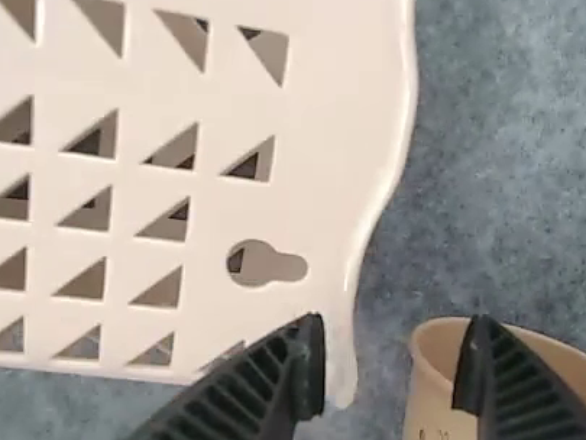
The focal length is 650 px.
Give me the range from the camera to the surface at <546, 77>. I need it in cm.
Approximately 22cm.
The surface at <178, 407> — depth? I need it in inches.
4in from the camera.
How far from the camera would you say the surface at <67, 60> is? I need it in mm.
The surface at <67, 60> sits about 133mm away.
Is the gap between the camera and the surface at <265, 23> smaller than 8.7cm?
No.
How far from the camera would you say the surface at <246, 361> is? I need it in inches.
Roughly 5in.
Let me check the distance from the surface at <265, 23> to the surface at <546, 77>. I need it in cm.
Approximately 13cm.
